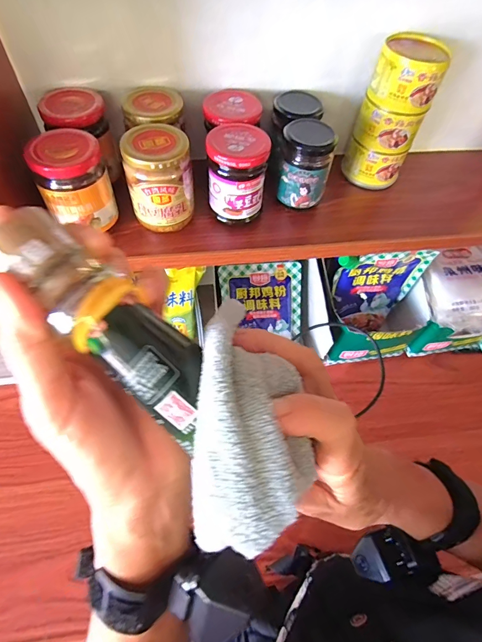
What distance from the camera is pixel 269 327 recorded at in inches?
23.55

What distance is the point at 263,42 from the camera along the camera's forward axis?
388 mm

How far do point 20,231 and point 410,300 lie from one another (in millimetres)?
589

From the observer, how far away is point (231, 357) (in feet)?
0.48

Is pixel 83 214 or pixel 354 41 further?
pixel 354 41

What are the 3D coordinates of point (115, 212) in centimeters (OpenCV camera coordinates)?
(-13.5, -11.6, 38.4)

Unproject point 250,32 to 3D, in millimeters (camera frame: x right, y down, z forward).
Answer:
(10, -304, 378)

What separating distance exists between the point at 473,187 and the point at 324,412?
0.50 metres

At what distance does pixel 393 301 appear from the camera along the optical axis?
61.7cm

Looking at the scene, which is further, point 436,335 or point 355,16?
point 436,335

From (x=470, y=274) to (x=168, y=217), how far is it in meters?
0.47

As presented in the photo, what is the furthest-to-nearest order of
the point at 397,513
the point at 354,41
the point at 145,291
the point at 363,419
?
the point at 363,419 → the point at 354,41 → the point at 397,513 → the point at 145,291

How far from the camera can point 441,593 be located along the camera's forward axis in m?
0.25

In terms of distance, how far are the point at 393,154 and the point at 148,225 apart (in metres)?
0.30

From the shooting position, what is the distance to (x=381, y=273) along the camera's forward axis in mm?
566

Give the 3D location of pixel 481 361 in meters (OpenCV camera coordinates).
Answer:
(0.445, 0.075, 0.662)

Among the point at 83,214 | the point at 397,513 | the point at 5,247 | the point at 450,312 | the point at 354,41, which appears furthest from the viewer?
the point at 450,312

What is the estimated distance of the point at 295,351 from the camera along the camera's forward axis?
187 millimetres

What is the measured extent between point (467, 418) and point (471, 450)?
54mm

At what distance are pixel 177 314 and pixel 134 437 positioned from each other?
41.2cm

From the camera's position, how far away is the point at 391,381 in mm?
631

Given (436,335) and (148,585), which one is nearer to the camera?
(148,585)

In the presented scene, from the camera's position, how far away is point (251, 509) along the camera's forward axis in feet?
0.41
